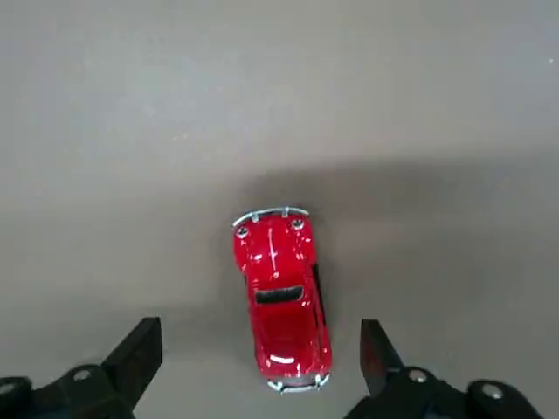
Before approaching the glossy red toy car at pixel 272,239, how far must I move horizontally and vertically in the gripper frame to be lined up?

0.1 inches right / 1.3 inches up

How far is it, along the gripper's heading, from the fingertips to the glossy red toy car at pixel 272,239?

about 1.4 inches

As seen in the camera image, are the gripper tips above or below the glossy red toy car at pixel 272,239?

below

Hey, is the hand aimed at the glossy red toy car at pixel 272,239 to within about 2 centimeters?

no

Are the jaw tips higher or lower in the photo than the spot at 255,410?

higher

